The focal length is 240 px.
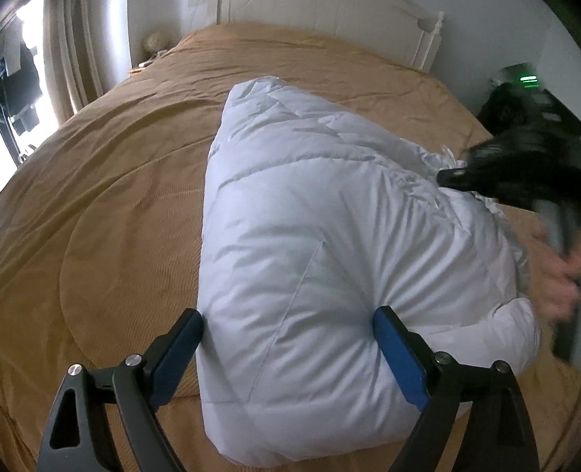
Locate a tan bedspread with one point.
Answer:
[99, 198]

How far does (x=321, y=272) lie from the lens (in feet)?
0.325

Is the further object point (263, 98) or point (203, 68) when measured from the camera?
point (203, 68)

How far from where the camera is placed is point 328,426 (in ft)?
0.227

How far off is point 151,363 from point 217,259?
6.6 centimetres

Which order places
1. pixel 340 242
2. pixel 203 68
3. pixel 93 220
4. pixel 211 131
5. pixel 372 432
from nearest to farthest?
pixel 372 432
pixel 340 242
pixel 93 220
pixel 211 131
pixel 203 68

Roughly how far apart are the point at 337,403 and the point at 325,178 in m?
0.112

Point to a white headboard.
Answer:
[426,37]

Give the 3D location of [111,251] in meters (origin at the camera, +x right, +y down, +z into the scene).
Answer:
(-0.172, 0.013, 0.178)

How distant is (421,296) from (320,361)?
63 millimetres

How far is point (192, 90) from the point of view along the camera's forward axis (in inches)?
16.10

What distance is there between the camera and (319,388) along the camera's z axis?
0.077m

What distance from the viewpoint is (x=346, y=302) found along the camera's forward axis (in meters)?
0.096

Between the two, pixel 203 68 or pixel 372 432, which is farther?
pixel 203 68

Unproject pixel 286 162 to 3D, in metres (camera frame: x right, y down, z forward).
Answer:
(-0.002, -0.044, 0.138)

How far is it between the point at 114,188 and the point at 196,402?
9.78 inches

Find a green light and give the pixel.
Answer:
[529, 79]

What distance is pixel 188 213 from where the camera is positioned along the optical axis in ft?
0.718

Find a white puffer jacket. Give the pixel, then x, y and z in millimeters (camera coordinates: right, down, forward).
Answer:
(311,217), at (10, -9, 113)

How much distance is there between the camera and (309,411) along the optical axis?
0.072m

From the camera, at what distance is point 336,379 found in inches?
3.10
